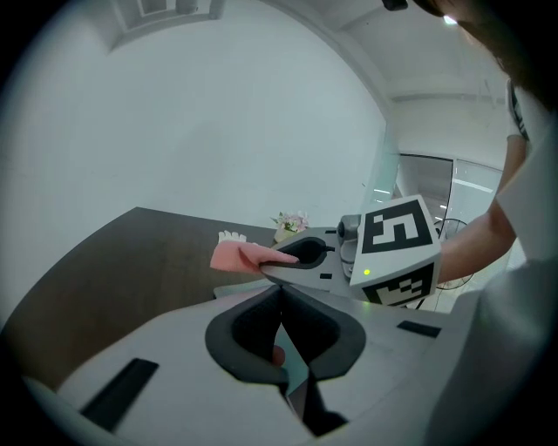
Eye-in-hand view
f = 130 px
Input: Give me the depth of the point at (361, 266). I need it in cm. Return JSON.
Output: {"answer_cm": 7.9}
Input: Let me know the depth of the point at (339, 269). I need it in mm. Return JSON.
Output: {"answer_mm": 121}
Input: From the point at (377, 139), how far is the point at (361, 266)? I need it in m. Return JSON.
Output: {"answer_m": 2.073}
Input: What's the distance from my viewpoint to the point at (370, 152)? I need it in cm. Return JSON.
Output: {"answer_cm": 131.4}
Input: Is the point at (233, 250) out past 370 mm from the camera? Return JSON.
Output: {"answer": false}
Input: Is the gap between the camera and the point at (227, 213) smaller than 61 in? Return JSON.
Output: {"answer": true}
